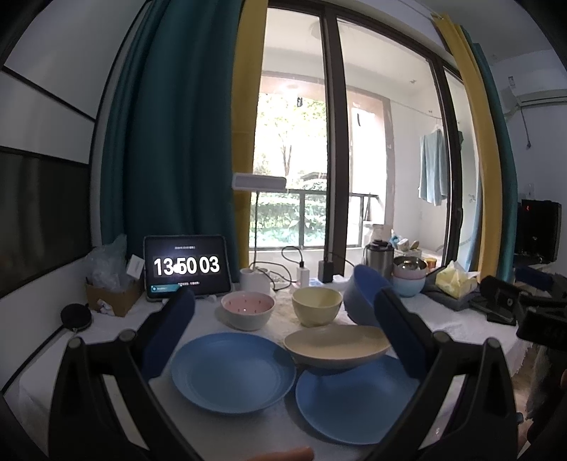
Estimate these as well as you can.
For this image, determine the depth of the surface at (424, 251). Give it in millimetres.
2108 millimetres
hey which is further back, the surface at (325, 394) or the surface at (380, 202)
the surface at (380, 202)
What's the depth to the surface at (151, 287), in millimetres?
473 millimetres
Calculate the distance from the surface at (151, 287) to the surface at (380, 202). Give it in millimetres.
2478 millimetres
